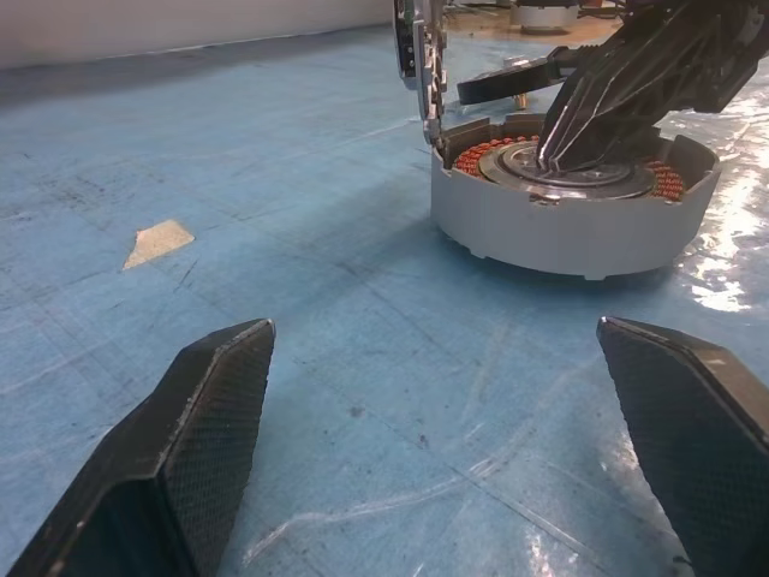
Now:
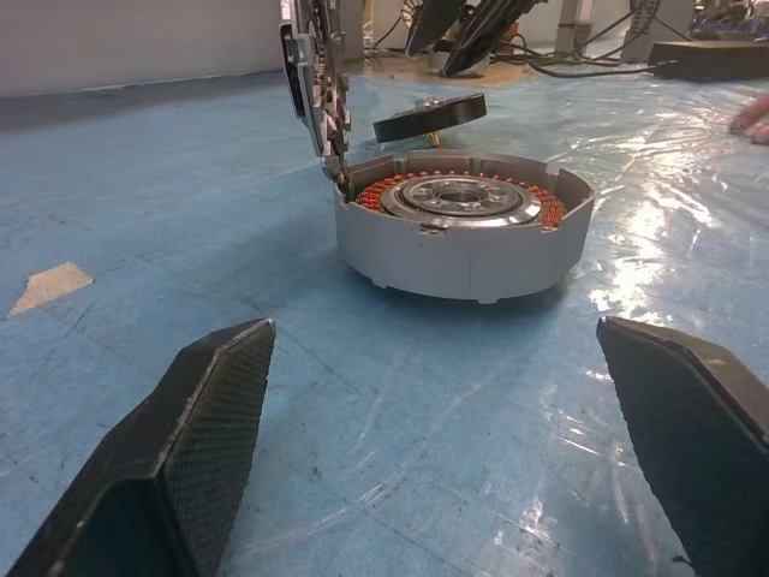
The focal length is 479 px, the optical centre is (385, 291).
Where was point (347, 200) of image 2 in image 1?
[446, 165]
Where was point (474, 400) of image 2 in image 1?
[581, 380]
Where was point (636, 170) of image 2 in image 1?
[751, 137]
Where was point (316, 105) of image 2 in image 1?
[427, 65]
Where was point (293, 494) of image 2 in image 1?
[403, 460]
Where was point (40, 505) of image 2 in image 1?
hidden
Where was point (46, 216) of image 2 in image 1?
[145, 175]
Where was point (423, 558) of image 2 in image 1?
[538, 535]
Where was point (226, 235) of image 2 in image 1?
[316, 197]
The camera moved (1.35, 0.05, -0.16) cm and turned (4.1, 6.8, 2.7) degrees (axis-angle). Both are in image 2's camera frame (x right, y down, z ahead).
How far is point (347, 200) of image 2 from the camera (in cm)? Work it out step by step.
Same point in image 1: (446, 165)
Lens distortion: small
With the camera's turn undone = (446, 165) rotated by (-4.1, -6.8, -2.7) degrees = (383, 200)
Shift in x = 383 − 347 = 36 px
Pixels from centre = 383 − 385 = -2 px
Depth = (focal length × move right − pixels from centre × move ahead) ÷ shift = (479 × 1.35 − (-2) × (-0.16)) ÷ 36 = (646.65 − 0.32) ÷ 36 = 646.33 ÷ 36 = 18.0 cm
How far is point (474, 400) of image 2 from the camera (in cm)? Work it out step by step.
Same point in image 1: (581, 380)
Lens distortion: small
With the camera's turn undone = (581, 380) rotated by (-4.1, -6.8, -2.7) degrees = (524, 404)
Shift in x = 524 − 474 = 50 px
Pixels from centre = 524 − 385 = 139 px
Depth = (focal length × move right − pixels from centre × move ahead) ÷ shift = (479 × 1.35 − 139 × (-0.16)) ÷ 50 = (646.65 − (-22.24)) ÷ 50 = 668.89 ÷ 50 = 13.4 cm
